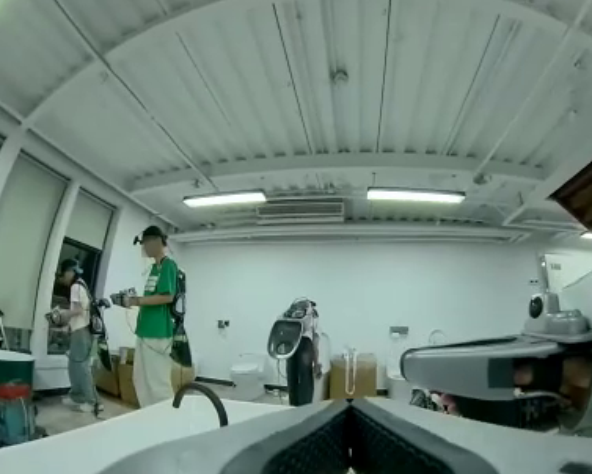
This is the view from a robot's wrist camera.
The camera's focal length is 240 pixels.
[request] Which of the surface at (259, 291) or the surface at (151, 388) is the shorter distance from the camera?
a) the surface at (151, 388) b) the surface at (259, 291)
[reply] a
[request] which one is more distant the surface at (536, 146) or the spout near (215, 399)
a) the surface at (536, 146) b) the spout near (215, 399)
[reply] a
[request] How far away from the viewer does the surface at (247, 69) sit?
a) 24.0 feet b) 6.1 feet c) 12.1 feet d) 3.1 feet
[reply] b
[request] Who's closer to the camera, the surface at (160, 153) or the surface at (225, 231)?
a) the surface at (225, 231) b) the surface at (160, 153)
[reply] b
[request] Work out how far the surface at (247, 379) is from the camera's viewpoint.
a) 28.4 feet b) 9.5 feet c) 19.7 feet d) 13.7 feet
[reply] b
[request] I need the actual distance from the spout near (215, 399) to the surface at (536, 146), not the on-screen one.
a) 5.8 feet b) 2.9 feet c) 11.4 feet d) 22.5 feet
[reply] c
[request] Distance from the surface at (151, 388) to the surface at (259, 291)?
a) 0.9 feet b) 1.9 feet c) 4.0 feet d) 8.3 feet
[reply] d
